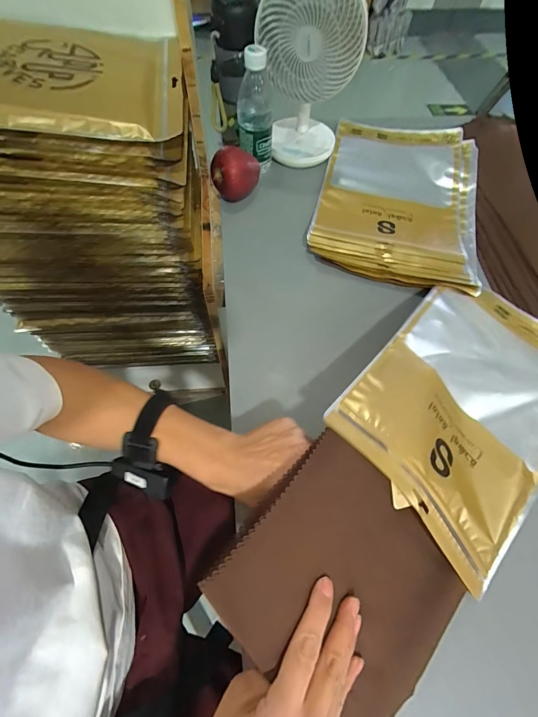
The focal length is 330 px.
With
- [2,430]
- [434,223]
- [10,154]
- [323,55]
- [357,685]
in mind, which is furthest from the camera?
[434,223]

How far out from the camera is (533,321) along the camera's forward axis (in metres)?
0.471

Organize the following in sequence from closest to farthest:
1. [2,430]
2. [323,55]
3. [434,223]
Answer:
[2,430]
[323,55]
[434,223]

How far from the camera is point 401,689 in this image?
0.918 ft

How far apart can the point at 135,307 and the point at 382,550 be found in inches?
21.73

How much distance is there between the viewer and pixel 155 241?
0.493 metres

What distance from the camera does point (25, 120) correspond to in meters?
0.338

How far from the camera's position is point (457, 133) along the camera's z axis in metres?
0.641

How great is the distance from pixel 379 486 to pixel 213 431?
6.77 inches

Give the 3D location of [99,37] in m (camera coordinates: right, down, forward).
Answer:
(-0.225, -0.427, 0.434)

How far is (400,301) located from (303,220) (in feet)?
0.688

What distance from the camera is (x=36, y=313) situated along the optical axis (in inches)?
23.87

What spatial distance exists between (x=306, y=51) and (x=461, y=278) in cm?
40.9

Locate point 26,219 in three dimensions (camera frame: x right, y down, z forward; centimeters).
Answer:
(-32.5, -18.7, 43.7)

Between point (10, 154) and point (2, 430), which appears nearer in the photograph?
point (2, 430)

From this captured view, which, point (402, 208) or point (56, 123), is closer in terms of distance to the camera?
point (56, 123)

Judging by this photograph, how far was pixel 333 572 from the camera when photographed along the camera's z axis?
0.275m

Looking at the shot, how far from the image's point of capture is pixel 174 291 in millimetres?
594

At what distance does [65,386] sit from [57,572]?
179 millimetres

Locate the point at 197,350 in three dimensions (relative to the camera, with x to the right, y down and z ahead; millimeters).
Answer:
(-171, -18, 784)

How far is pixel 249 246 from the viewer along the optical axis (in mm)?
540

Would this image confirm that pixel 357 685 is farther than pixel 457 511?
No

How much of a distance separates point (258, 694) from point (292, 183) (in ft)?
2.206
